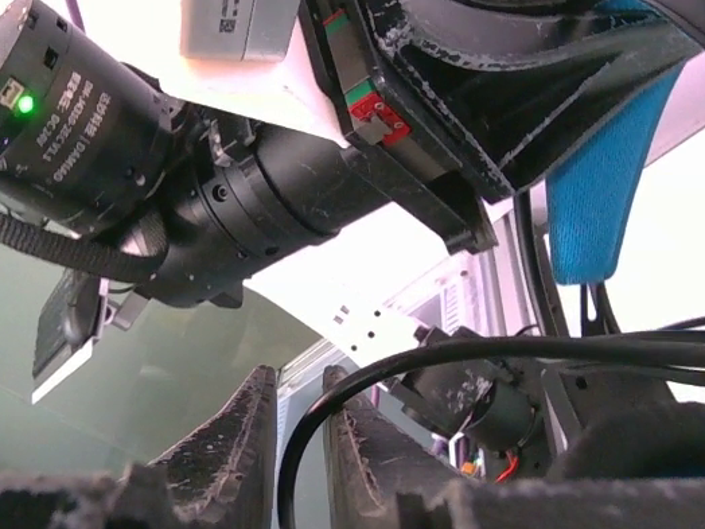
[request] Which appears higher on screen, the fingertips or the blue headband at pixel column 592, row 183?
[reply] the blue headband at pixel column 592, row 183
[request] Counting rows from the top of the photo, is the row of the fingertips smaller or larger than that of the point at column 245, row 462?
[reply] smaller
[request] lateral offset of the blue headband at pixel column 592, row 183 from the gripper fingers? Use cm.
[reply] 10.6 cm to the right
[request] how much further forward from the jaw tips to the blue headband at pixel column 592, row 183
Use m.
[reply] 0.085 m
